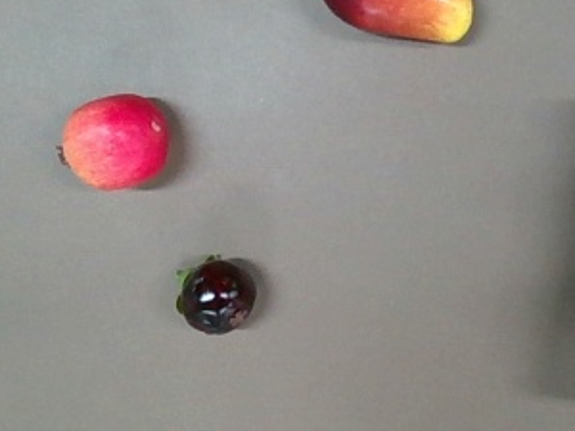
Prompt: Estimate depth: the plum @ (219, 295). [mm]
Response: Approx. 587 mm.

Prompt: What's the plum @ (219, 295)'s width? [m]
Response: Approx. 0.056 m.

